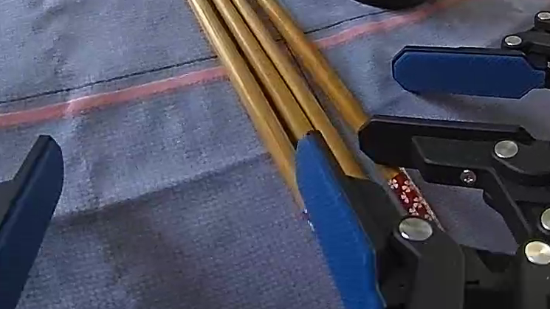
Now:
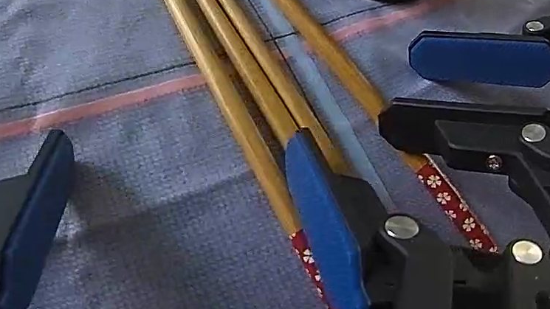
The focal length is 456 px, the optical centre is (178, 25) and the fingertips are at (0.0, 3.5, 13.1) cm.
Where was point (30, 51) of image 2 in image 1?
[62, 44]
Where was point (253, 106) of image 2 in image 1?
[269, 99]
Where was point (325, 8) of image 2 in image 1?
[331, 12]
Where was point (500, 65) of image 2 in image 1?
[479, 77]
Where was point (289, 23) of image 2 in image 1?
[298, 27]
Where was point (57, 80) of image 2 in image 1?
[88, 69]
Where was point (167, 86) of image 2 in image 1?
[189, 78]
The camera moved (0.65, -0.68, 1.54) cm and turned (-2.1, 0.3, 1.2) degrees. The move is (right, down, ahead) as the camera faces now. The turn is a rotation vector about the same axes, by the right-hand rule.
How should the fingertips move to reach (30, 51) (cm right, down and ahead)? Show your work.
Same point in image 1: (62, 44)
Lens distortion: too large to triangulate
Depth ≈ 14.1 cm
Right of the camera ≈ -4.8 cm
Down from the camera ≈ 0.8 cm
Offset = (right, down, depth) − fingertips = (-4.8, 0.8, 14.1) − (0.0, 3.5, 13.1) = (-4.8, -2.7, 1.0) cm
Would closing now pinch that exact spot? no
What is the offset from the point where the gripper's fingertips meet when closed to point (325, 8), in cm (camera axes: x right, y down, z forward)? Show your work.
Same point in image 1: (331, 12)
Lens distortion: small
Corrected for the turn = (331, 12) rotated by (2.1, -0.3, -1.2) degrees = (328, -8)
Shift in y = -8 − 8 = -16 px
Pixels from centre = -8 − 25 = -33 px
Depth = (focal length × move down − pixels from centre × move ahead) ÷ shift = (456 × (-0.68) − (-33) × 1.54) ÷ (-16) = (-310.08 − (-50.82)) ÷ (-16) = -259.26 ÷ (-16) = 16.2 cm
Right of the camera ≈ 5.4 cm
Down from the camera ≈ -0.6 cm
Offset = (right, down, depth) − fingertips = (5.4, -0.6, 16.2) − (0.0, 3.5, 13.1) = (5.4, -4.1, 3.1) cm
Would closing now pinch that exact spot? no
